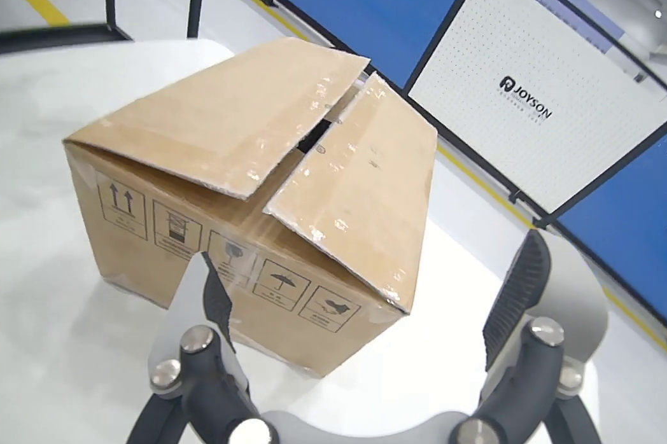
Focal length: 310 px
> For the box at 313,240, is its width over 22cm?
yes
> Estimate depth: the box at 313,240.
approx. 0.186m
